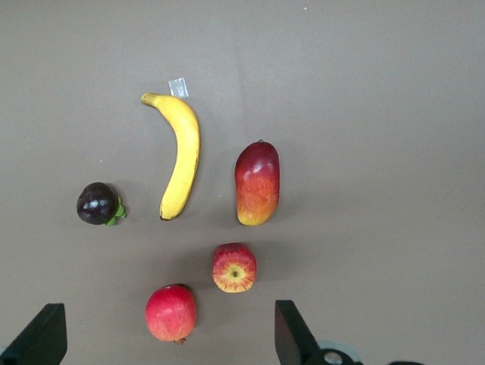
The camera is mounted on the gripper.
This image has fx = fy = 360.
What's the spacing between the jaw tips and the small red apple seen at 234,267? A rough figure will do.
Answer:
That's about 13 inches.
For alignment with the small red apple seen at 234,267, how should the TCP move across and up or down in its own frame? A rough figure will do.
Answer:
Shift 3 inches right and 4 inches down.
